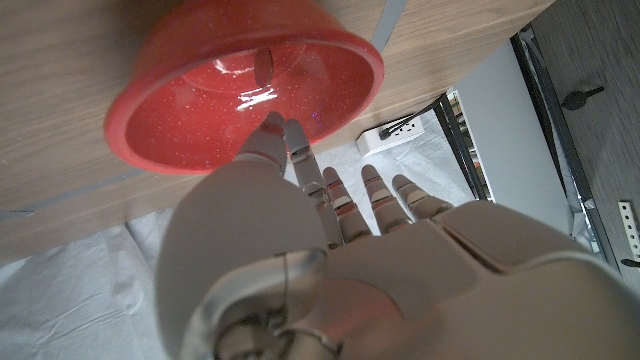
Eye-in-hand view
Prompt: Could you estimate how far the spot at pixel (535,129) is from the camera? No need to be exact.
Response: Depth: 159 cm.

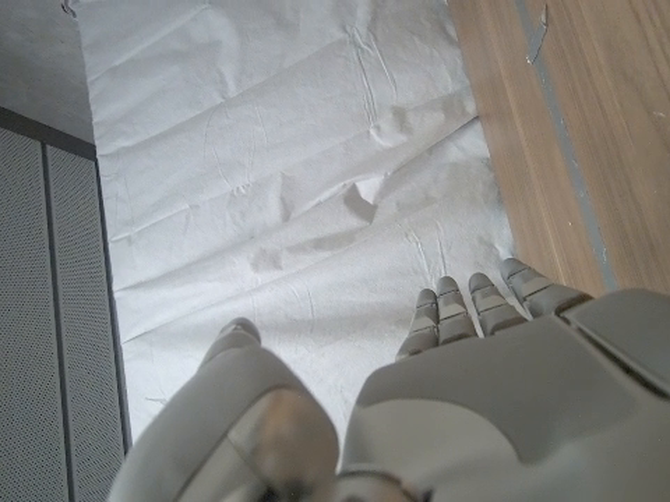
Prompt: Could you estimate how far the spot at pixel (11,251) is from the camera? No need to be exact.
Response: Depth: 119 cm.

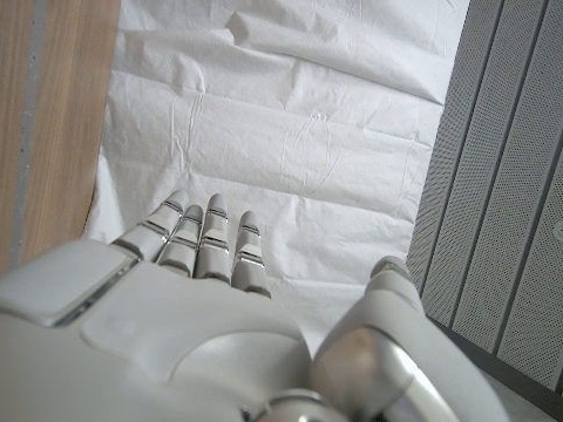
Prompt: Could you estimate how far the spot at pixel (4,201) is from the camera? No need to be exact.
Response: Depth: 27 cm.

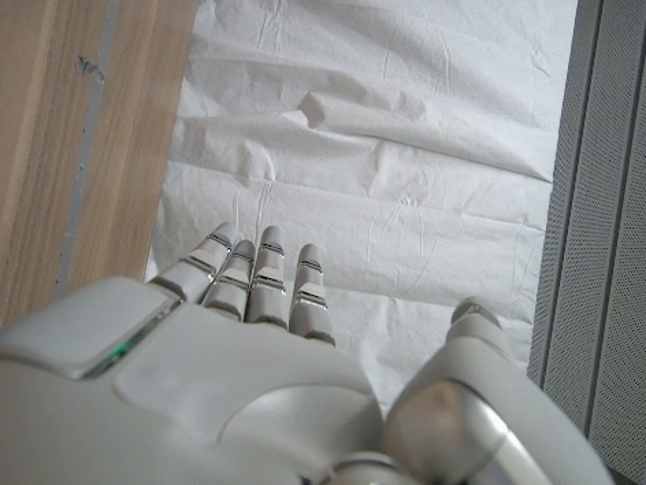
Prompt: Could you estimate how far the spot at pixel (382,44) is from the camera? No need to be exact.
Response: Depth: 63 cm.

